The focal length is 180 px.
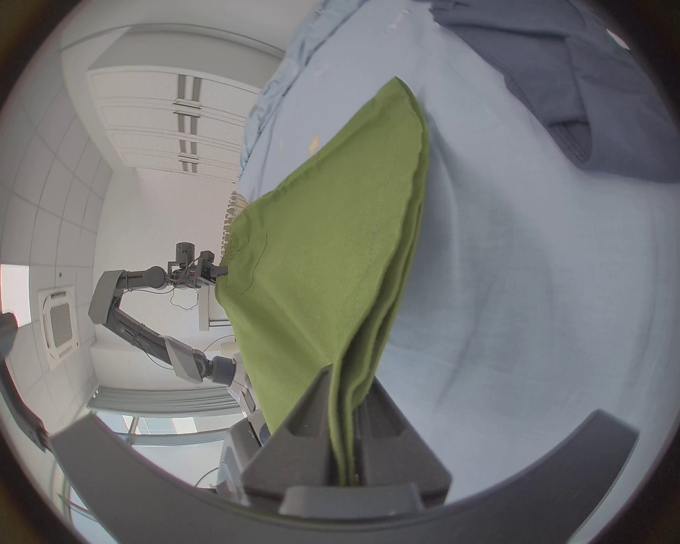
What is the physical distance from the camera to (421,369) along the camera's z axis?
0.109 metres

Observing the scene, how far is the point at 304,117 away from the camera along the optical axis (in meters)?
0.301

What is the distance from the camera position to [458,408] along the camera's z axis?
85mm

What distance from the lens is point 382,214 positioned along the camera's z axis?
0.121 meters

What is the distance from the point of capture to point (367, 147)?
0.462 ft

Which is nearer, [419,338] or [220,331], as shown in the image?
[419,338]

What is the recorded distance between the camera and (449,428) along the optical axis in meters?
0.085

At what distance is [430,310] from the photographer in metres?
0.110

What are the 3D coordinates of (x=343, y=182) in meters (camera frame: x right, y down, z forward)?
(0.005, -0.083, 0.159)

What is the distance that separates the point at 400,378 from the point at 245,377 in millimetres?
480

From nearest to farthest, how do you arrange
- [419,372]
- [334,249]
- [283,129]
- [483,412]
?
1. [483,412]
2. [419,372]
3. [334,249]
4. [283,129]

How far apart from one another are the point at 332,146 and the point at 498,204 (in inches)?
6.56

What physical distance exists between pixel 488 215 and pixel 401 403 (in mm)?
140

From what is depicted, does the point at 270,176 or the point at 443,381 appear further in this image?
the point at 270,176

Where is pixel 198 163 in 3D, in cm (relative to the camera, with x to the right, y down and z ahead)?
(-158.9, -124.4, 156.7)

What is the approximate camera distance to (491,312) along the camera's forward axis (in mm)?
81

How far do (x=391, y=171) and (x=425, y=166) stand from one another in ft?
0.080

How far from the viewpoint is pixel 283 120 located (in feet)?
1.401

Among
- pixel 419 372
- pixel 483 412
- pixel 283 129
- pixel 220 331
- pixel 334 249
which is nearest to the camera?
pixel 483 412

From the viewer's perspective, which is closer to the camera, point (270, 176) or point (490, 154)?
point (490, 154)

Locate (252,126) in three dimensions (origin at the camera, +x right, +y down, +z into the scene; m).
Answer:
(-0.434, -0.733, 0.718)

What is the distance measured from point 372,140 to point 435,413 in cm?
21.7

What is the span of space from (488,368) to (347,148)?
207mm
